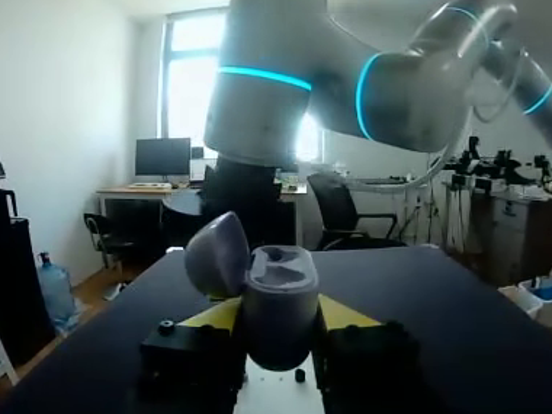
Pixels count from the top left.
1. what's the real distance the surface at (273, 0) to the surface at (249, 84)
approx. 0.08 m
2. what's the real distance the surface at (485, 151) to the surface at (392, 308)
approx. 2.84 m
3. what's the real distance the surface at (99, 53) to the surface at (82, 262)
approx. 1.83 m
4. What is the depth value of the surface at (82, 262)?
approx. 2.14 m
5. farther from camera: the surface at (249, 84) or the surface at (485, 151)?
the surface at (485, 151)
